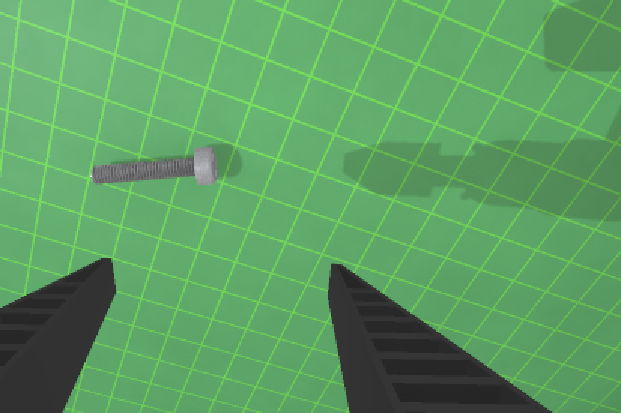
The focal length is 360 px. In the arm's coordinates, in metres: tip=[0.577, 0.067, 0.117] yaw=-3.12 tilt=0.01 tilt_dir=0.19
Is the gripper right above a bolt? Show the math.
Bolt: pixel (161, 168)
Going straight down, the gripper lands at: (244, 150)
Gap right in the image: about -0.048 m
Gap up in the image: about -0.007 m
Image right, in the arm's axes = (cos(yaw), sin(yaw)) = (cos(-3.12), sin(-3.12)) = (-1.000, -0.022)
Image up, in the arm's axes = (-sin(yaw), cos(yaw)) = (0.022, -1.000)
Move = gap right * image right + gap up * image up = -0.048 * (-1.000, -0.022) + (-0.007) * (0.022, -1.000) = (0.048, 0.008) m
Goal = tip + move = (0.577, 0.067) + (0.048, 0.008) = (0.625, 0.075) m
Distance to move = sqrt(0.048^2 + 0.008^2) = 0.049 m
Lined up (within 0.02 m)? 0.049 >= 0.02, so no
